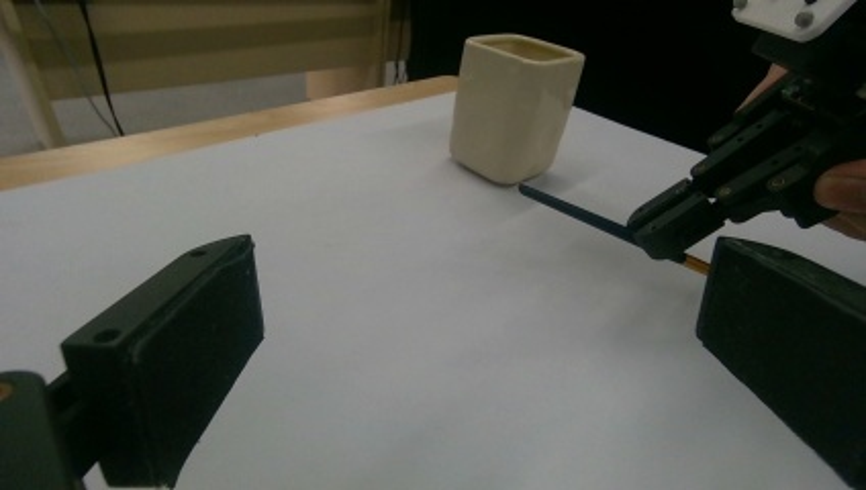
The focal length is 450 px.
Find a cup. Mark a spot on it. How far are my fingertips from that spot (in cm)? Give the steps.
Where the fingertips would meet: pixel (472, 252), depth ≈ 11.2 cm
Cup: pixel (517, 109), depth ≈ 34.7 cm
Forward = object depth - fingertip depth = 34.7 - 11.2 = 23.5 cm
Right of the fingertips ≈ 5.6 cm
Down from the fingertips ≈ -10.9 cm
Straight-line distance = sqrt(forward^2 + right^2 + down^2) = sqrt(23.5^2 + 5.6^2 + (-10.9)^2) = 26.5 cm
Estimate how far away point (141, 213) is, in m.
0.300
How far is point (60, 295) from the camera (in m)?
0.235
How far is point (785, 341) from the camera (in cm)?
7.4
